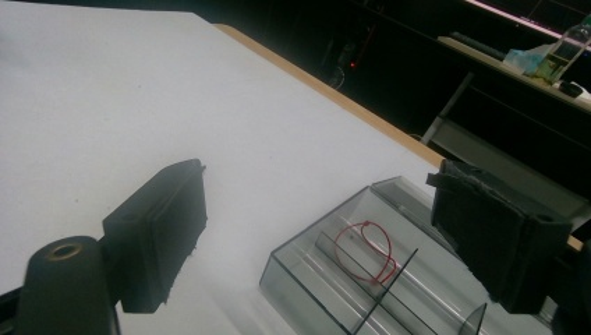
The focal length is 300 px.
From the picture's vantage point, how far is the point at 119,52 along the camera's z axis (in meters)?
0.397

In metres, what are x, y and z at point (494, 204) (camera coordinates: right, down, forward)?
(0.049, 0.009, 0.075)

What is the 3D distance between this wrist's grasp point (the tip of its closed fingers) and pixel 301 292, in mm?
79

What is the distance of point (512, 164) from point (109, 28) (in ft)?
5.594

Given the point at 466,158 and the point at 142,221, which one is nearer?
the point at 142,221

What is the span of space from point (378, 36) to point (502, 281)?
1956 millimetres

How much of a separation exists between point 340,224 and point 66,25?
0.447 metres

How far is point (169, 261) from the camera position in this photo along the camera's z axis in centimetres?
7.3

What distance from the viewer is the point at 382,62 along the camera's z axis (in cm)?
181.6

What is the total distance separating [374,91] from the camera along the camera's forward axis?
74.49 inches

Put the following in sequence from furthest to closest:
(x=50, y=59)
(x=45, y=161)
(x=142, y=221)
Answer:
(x=50, y=59), (x=45, y=161), (x=142, y=221)

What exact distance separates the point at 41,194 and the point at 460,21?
1840 mm

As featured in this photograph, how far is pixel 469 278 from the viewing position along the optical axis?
0.234m

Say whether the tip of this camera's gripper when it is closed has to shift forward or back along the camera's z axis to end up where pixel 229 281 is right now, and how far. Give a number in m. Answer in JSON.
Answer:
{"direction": "forward", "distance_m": 0.088}

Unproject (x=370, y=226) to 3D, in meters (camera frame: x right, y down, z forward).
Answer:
(0.066, 0.052, 0.267)

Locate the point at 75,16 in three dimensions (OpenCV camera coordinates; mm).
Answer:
(-318, -220, 437)

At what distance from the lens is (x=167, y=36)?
1.593ft

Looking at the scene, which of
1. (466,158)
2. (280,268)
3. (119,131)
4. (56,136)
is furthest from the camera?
(466,158)

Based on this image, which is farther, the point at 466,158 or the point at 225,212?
the point at 466,158

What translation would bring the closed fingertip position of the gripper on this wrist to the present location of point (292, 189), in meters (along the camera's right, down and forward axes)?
(-0.012, 0.015, 0.181)

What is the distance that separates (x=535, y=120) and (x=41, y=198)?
1.738 metres

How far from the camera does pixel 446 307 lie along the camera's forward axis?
238 millimetres

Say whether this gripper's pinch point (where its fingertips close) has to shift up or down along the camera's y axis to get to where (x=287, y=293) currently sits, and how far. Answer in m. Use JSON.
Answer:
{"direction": "down", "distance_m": 0.066}

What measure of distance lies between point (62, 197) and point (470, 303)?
0.319m

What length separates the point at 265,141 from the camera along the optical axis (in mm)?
343

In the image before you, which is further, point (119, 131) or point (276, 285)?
point (119, 131)

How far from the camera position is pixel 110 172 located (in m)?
0.239
